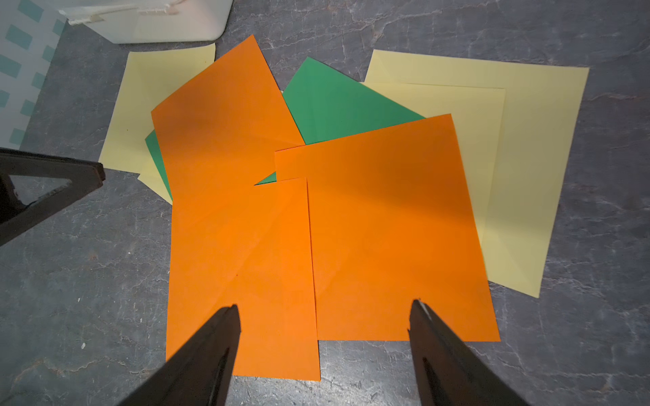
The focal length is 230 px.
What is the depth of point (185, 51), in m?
0.354
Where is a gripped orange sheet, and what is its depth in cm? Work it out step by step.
Position in the image: (396, 248)
Opposite edges: (312, 261), (475, 226)
Apparent size = √((475 − 312)² + (261 − 226)²) = 167 px
True size ≈ 15.6 cm
Distance from the camera = focal length × true size ÷ apparent size = 230 × 15.6 ÷ 167 = 21.5 cm
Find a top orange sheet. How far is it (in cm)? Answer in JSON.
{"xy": [224, 123], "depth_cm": 30.6}
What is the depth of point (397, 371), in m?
0.201
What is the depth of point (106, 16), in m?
0.339
